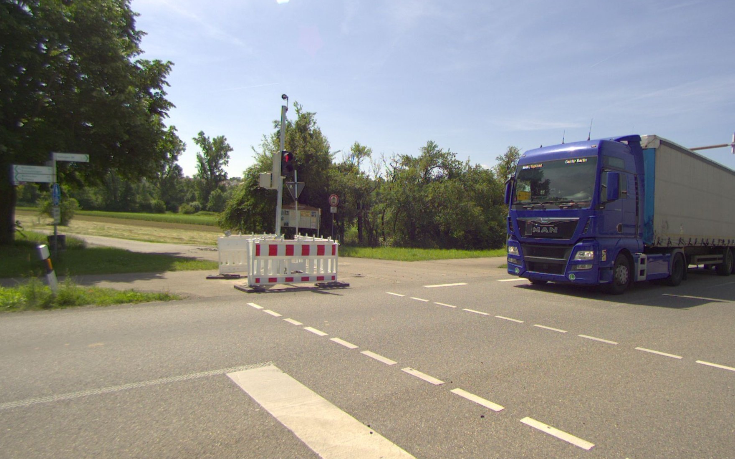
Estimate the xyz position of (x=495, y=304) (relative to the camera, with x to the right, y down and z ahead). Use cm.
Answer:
(255, 143, 817)

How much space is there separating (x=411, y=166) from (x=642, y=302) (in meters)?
18.2

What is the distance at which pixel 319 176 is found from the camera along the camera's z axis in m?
21.5

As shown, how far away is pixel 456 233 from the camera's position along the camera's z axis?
28.4 metres

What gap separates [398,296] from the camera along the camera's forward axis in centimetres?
869

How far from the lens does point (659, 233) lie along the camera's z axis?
11292 mm

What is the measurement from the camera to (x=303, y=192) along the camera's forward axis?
22.3m

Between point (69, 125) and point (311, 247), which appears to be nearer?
point (311, 247)

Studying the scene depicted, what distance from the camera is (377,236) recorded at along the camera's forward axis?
2600 cm

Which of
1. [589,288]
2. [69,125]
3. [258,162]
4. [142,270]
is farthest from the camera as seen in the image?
[258,162]

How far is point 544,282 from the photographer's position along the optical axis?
11645 millimetres

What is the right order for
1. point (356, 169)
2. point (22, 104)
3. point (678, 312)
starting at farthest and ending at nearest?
point (356, 169) > point (22, 104) > point (678, 312)

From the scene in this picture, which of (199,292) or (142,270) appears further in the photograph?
(142,270)

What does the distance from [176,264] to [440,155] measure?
1946 cm

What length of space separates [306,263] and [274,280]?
1821mm

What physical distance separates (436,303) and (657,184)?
775 cm

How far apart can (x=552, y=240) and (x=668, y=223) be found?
3940mm

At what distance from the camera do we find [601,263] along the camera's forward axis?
380 inches

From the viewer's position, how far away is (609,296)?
948cm

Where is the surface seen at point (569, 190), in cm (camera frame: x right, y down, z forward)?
(615, -114, 1243)

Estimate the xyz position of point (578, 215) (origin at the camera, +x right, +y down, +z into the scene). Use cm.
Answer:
(519, -34, 1007)

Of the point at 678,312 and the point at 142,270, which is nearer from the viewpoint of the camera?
the point at 678,312

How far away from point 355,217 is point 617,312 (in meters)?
19.2
